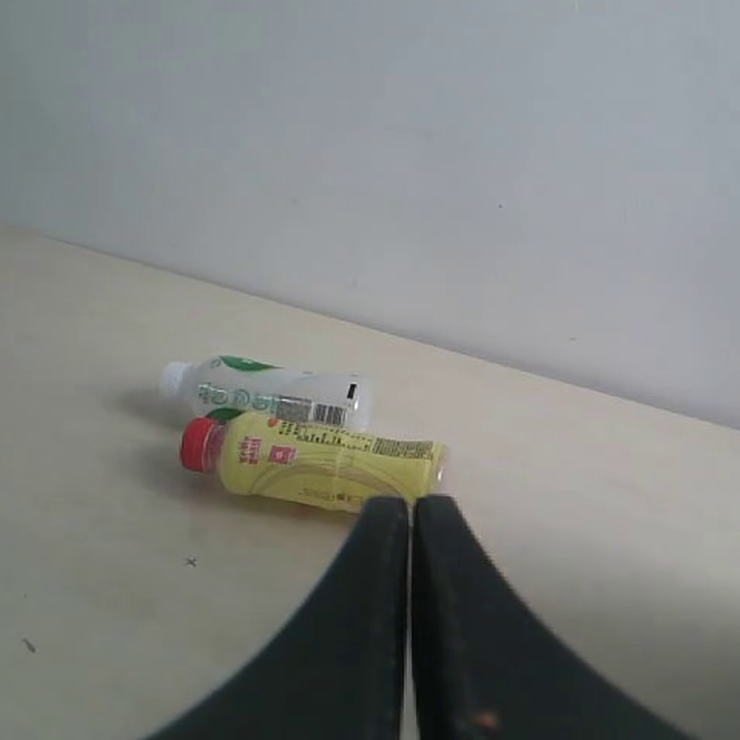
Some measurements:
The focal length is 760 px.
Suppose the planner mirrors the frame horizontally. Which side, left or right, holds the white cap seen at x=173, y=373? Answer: right
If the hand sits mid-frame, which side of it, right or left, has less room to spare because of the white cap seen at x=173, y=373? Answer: left
